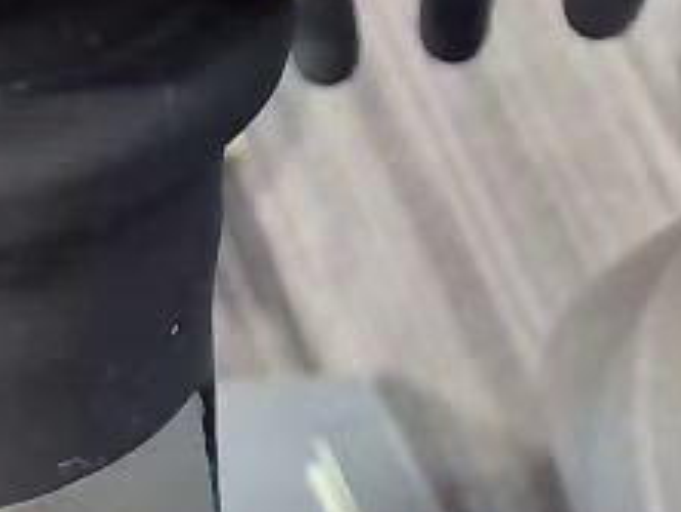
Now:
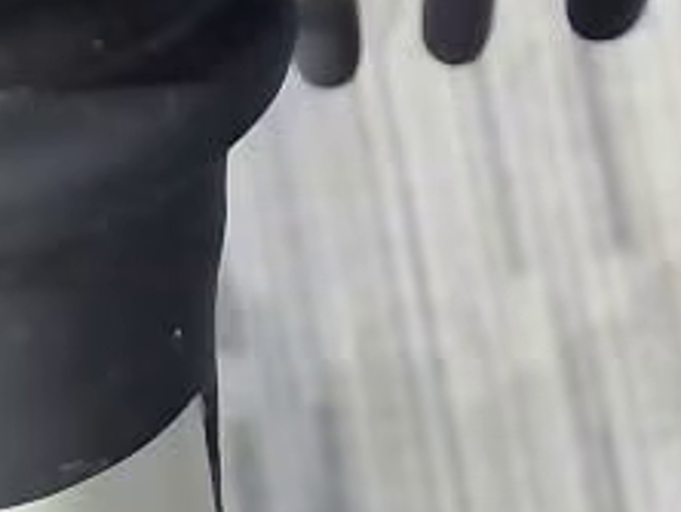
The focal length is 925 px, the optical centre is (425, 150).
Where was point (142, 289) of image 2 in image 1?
on the gripper
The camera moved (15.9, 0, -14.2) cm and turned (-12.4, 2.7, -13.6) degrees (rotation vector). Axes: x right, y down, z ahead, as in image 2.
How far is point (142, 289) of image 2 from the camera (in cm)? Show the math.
Match in image 1: it moves with the camera, so can't triangulate
Depth by eye ~ 7.3 cm
